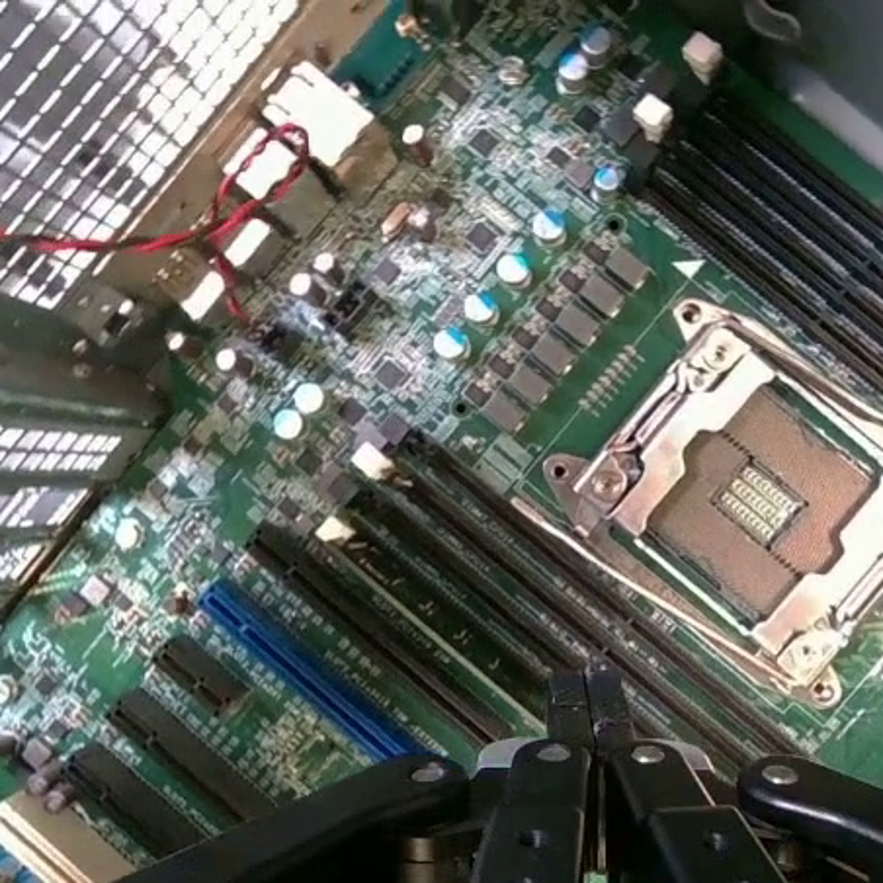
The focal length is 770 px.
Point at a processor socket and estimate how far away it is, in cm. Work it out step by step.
Location: (753, 499)
Endpoints: (643, 405), (878, 599)
Apparent span = √((878 − 643)² + (599 − 405)²) = 305 px
Actual span ≈ 8.1 cm
Depth = focal length × actual span ÷ apparent span = 770 × 8.1 ÷ 305 = 20.4 cm
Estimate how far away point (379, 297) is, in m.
0.216
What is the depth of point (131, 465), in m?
0.220
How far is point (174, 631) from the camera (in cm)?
21.8
